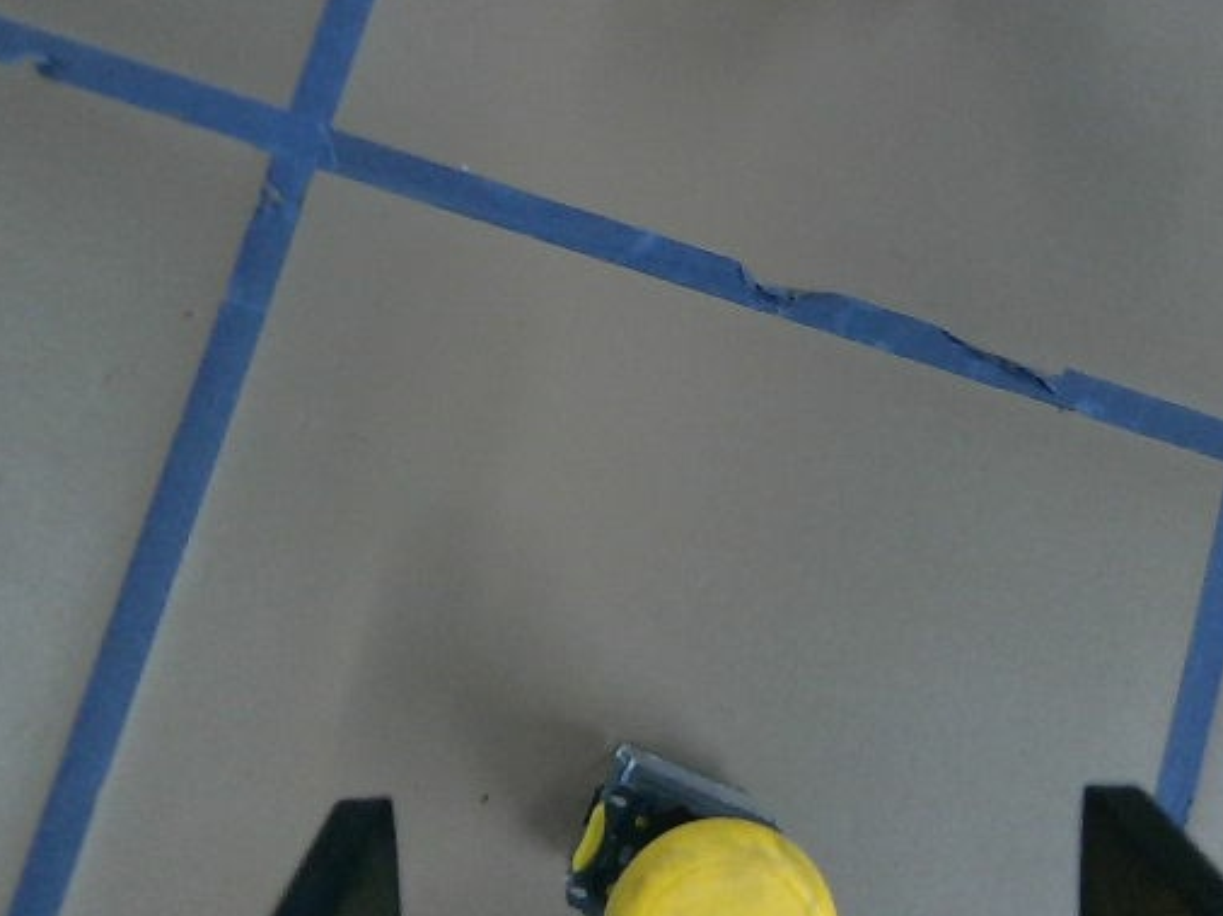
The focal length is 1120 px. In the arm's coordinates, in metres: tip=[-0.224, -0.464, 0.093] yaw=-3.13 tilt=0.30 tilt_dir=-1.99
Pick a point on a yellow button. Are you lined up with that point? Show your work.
Yellow button: at (721, 907)
Where the gripper would land: (649, 735)
Offset right in the picture ≈ 0.003 m
Offset up in the picture ≈ -0.019 m
Picture right, in the arm's axes = (cos(yaw), sin(yaw)) = (cos(-3.13), sin(-3.13)) = (-1.000, -0.012)
Picture up, in the arm's axes = (-sin(yaw), cos(yaw)) = (0.012, -1.000)
Move = offset right × picture right + offset up × picture up = 0.003 × (-1.000, -0.012) + (-0.019) × (0.012, -1.000) = (-0.003, 0.019) m
Goal = tip + move = (-0.224, -0.464) + (-0.003, 0.019) = (-0.227, -0.445) m
Distance to move = √((-0.003)² + 0.019²) = 0.019 m
Lined up (within 0.02 m)? 0.019 < 0.02, so yes
